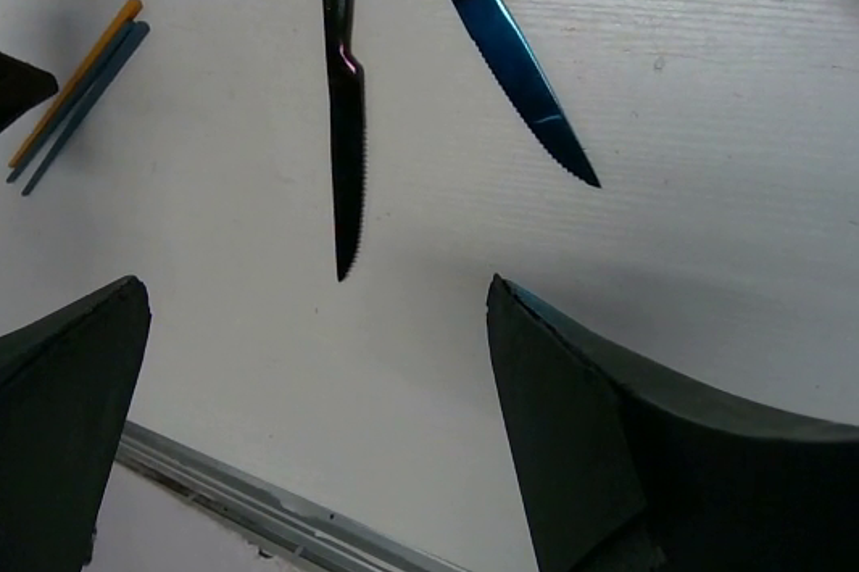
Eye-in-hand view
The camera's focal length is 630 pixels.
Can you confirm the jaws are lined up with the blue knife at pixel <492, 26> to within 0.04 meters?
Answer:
No
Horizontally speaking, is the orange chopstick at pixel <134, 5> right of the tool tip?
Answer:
No
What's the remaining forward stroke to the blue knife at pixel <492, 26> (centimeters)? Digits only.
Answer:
16.9
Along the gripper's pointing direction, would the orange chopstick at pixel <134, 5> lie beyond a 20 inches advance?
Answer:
No
